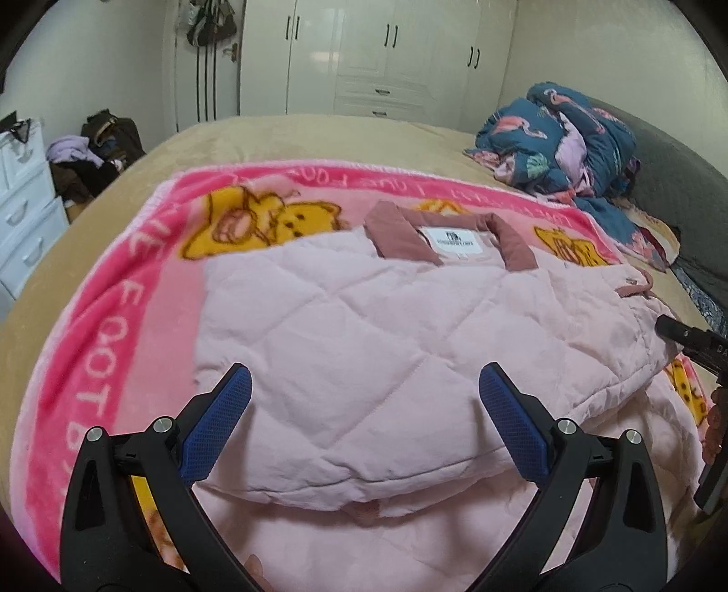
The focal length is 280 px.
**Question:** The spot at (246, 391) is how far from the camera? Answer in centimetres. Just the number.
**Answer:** 10.6

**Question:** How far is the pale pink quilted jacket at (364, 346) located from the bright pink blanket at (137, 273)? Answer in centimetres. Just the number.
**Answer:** 28.7

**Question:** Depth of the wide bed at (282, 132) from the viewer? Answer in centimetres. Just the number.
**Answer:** 85.4

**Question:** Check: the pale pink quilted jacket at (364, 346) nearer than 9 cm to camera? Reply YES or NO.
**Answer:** NO

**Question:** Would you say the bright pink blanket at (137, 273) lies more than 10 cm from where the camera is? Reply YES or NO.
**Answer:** YES

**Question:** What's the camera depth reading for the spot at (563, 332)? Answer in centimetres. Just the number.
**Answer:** 18.0

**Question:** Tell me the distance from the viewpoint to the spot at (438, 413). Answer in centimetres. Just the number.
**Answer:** 12.7

